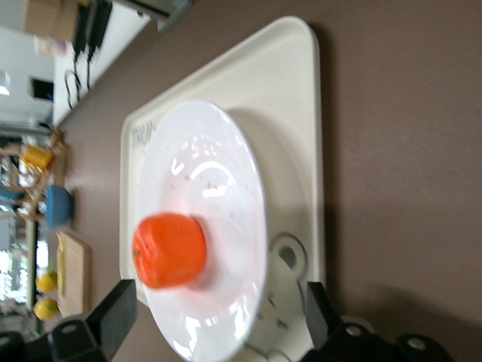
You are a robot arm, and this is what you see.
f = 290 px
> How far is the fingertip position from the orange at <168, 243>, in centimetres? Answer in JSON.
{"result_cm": 10.4}
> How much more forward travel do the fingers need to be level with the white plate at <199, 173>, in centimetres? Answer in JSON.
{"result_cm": 12.2}
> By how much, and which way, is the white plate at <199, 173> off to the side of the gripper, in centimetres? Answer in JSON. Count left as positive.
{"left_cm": 2.9}
